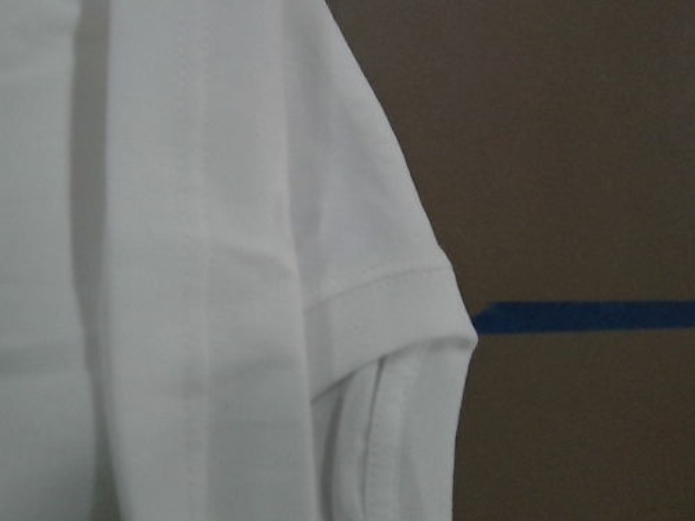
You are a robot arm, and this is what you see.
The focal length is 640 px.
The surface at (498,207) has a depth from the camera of 0.210 meters.
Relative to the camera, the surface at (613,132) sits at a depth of 0.242 meters.
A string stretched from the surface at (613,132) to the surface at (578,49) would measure 0.034 meters.
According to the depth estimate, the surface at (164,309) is 0.155 meters from the camera.
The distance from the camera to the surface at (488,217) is 0.208 meters.
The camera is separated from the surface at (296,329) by 0.169 meters.
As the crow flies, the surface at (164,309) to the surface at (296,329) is 0.035 meters.
